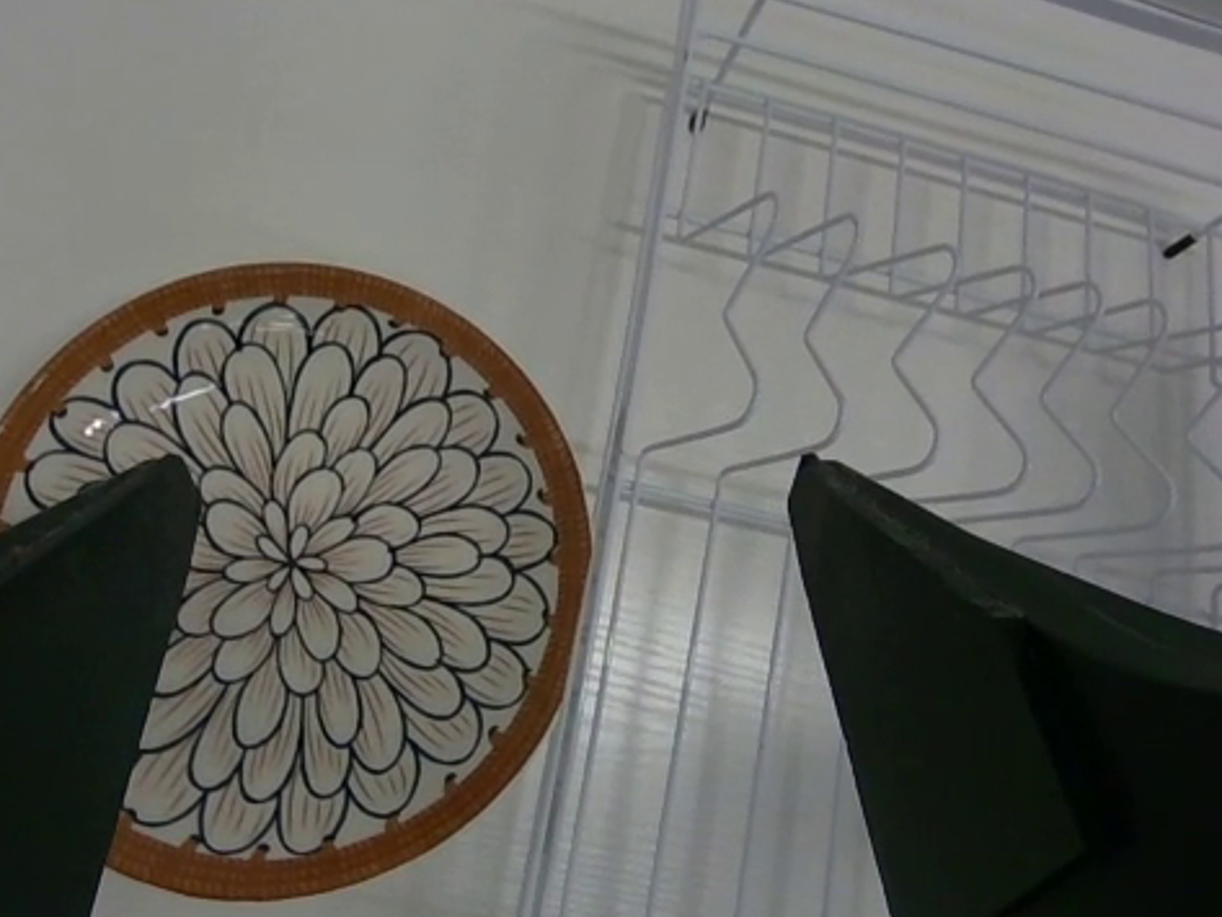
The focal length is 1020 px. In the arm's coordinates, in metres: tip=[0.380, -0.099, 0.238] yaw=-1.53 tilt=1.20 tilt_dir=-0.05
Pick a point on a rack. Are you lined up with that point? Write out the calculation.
Rack: pixel (936, 386)
Where the gripper would land if lowered straight down: (380, 608)
Offset right in the image ≈ 0.231 m
Offset up in the image ≈ 0.093 m
Image right, in the arm's axes = (cos(yaw), sin(yaw)) = (cos(-1.53), sin(-1.53)) = (0.041, -0.999)
Image up, in the arm's axes = (-sin(yaw), cos(yaw)) = (0.999, 0.041)
Move = offset right × image right + offset up × image up = 0.231 × (0.041, -0.999) + 0.093 × (0.999, 0.041) = (0.102, -0.227) m
Target = tip + move = (0.380, -0.099) + (0.102, -0.227) = (0.482, -0.326) m
Distance to move = √(0.102² + (-0.227)²) = 0.249 m
Lined up (within 0.02 m)? 0.249 ≥ 0.02, so no
